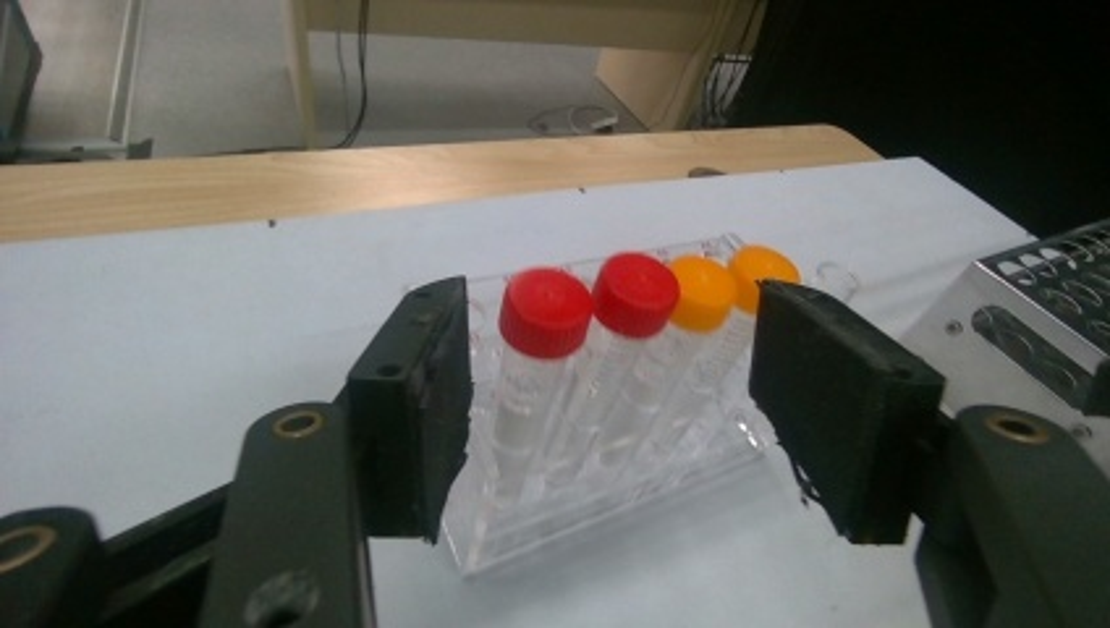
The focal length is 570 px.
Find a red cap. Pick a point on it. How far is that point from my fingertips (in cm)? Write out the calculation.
Where the fingertips would meet: pixel (605, 324), depth ≈ 11.2 cm
Red cap: pixel (545, 307), depth ≈ 12.7 cm
Forward = object depth - fingertip depth = 12.7 - 11.2 = 1.5 cm
Right of the fingertips ≈ -1.2 cm
Down from the fingertips ≈ -0.3 cm
Distance = √(forward² + right² + down²) = √(1.5² + (-1.2)² + (-0.3)²) = 1.9 cm
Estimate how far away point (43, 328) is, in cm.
23.9
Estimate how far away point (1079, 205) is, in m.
0.897
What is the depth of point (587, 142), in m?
0.497
